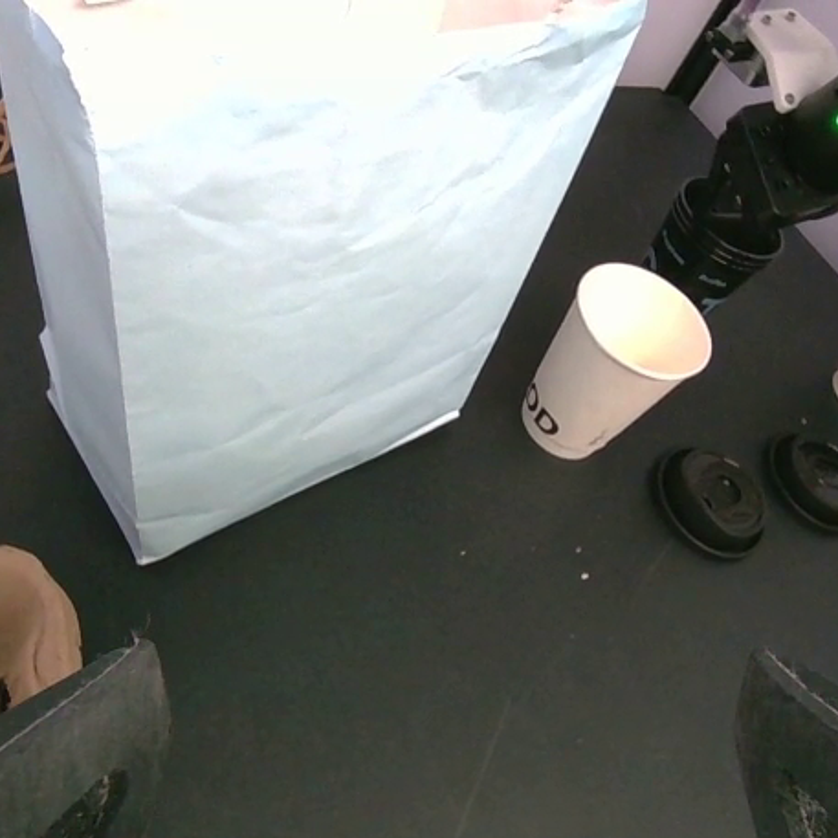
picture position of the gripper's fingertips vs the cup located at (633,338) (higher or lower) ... lower
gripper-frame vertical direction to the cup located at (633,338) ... down
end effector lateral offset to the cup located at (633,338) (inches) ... right by 4
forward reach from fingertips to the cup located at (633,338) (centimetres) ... 38
